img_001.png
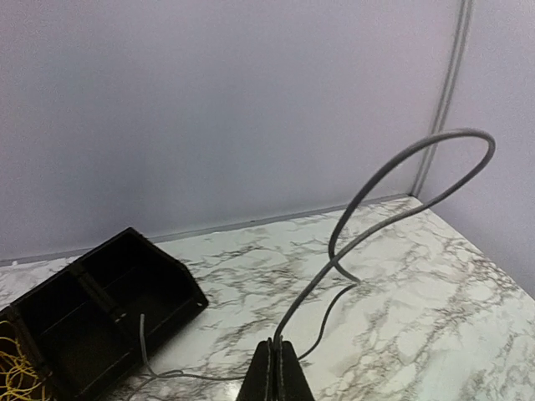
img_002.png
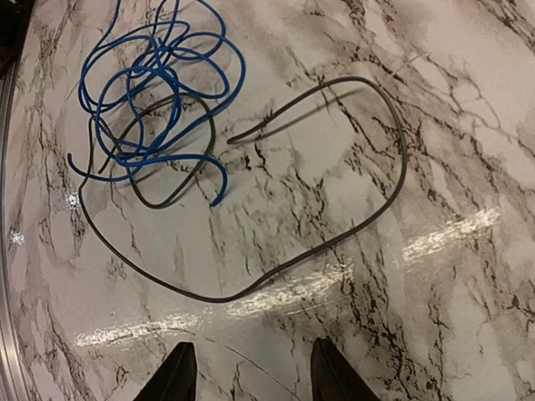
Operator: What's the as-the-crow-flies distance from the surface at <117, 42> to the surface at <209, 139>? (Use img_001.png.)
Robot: about 9.3 inches
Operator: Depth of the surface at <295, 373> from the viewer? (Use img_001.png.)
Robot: about 2.7 inches
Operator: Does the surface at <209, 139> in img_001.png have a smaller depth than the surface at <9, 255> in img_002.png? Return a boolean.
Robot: false
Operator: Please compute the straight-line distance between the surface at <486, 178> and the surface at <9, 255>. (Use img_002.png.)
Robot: about 12.8 inches
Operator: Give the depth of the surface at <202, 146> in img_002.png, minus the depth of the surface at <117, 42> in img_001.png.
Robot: -7.6 inches
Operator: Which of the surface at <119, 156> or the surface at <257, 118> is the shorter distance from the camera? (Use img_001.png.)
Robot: the surface at <119, 156>
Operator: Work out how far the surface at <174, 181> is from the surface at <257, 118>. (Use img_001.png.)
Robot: about 7.7 inches
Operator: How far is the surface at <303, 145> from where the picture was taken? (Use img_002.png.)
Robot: about 5.0 inches
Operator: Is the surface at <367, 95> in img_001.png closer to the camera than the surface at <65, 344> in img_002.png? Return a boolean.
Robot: false
